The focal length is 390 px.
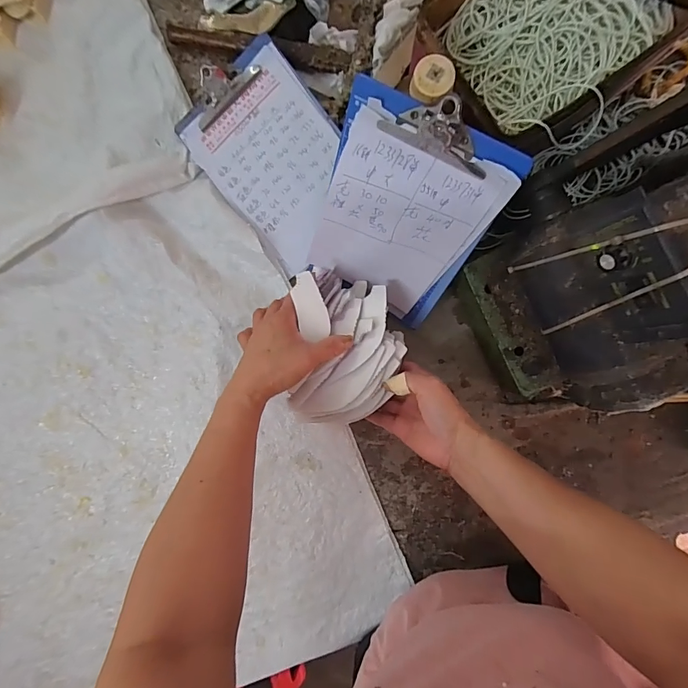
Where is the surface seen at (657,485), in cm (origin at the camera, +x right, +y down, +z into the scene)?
(36.1, 16.3, 45.2)

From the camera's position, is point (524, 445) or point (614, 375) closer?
point (614, 375)

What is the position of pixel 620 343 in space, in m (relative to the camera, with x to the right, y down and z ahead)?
(0.208, 0.000, 0.295)

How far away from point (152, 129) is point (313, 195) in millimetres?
209

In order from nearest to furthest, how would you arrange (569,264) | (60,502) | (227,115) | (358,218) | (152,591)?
(152,591), (569,264), (358,218), (227,115), (60,502)

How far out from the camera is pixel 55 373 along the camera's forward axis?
19.04 inches

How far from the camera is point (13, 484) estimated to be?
19.67 inches

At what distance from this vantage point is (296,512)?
0.482 meters

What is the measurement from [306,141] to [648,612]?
0.488 metres

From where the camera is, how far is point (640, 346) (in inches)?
11.64

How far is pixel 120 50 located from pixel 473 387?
22.86 inches

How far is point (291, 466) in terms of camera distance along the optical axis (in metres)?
0.480

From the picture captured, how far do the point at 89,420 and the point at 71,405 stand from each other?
0.028m

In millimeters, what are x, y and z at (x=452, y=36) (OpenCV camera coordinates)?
(101, -285, 364)

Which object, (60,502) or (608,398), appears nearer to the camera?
(608,398)

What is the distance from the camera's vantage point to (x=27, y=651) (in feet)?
1.728

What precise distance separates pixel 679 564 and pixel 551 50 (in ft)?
1.292

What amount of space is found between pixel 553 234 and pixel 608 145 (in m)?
0.075

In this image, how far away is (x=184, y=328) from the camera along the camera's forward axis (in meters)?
0.477

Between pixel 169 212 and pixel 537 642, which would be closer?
pixel 537 642

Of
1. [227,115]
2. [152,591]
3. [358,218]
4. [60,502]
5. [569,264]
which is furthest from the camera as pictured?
[60,502]

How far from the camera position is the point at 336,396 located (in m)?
0.393

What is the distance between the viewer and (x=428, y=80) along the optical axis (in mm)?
280
